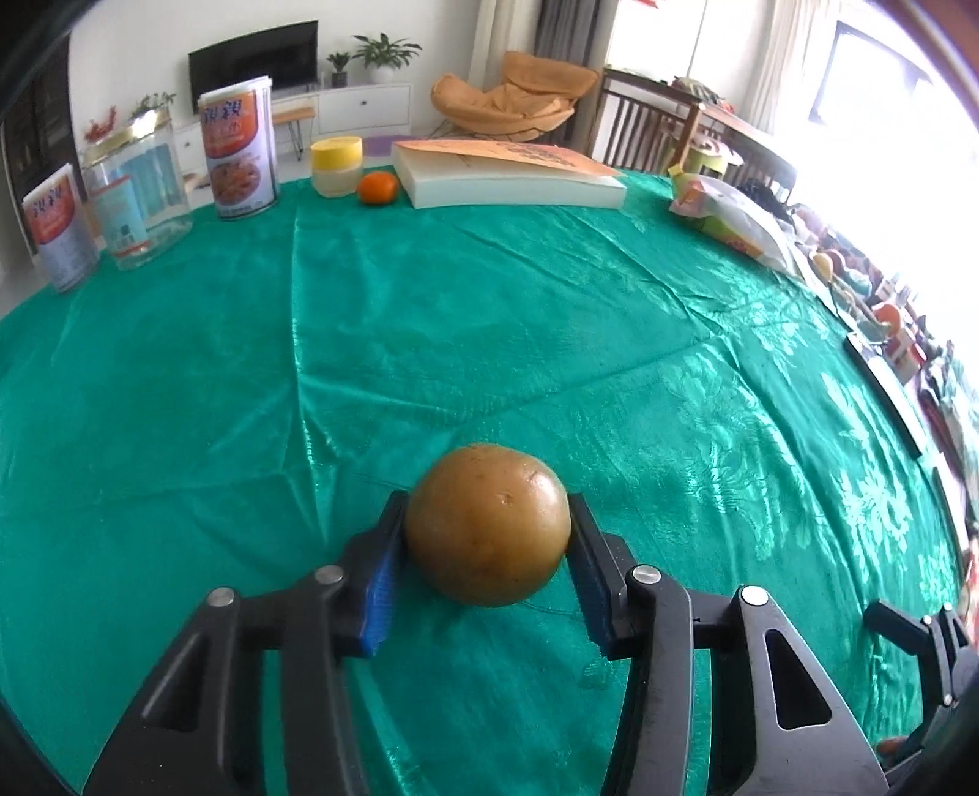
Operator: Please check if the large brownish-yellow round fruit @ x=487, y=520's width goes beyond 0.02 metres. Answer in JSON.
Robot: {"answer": true}
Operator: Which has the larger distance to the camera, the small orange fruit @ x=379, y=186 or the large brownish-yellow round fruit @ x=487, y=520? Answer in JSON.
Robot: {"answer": "small orange fruit"}
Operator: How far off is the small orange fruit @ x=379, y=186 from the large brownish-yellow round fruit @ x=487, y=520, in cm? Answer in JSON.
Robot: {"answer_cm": 27.1}
